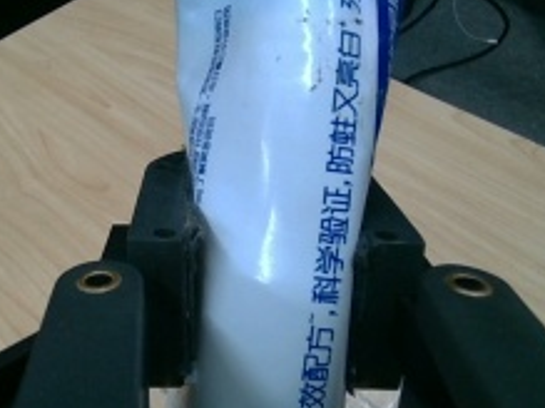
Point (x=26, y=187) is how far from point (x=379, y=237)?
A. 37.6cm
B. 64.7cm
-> A. 37.6cm
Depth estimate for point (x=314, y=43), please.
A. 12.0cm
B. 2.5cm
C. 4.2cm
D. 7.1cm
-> D. 7.1cm
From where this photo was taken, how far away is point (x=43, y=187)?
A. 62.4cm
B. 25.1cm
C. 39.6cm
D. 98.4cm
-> C. 39.6cm
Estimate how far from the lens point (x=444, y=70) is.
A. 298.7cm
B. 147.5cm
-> B. 147.5cm
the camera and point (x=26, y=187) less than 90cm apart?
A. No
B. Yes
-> B. Yes
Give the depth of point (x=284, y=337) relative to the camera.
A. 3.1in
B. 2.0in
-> A. 3.1in
